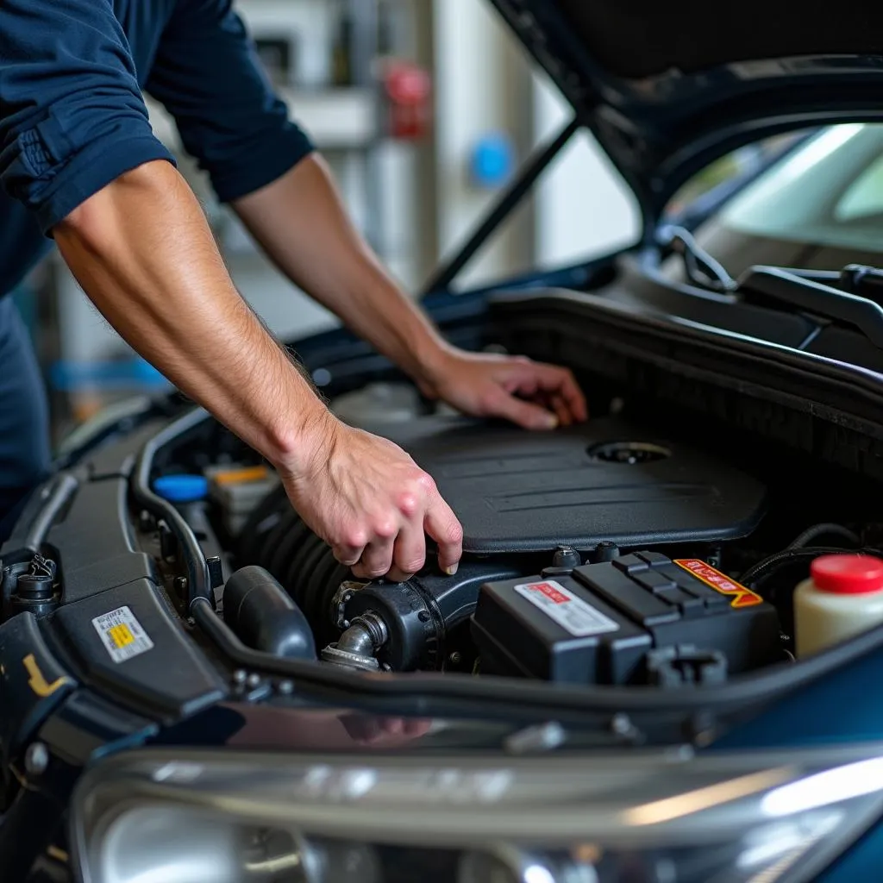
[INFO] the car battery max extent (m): 0.28
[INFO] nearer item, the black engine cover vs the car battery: car battery
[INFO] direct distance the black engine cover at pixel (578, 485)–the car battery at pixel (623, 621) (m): 0.37
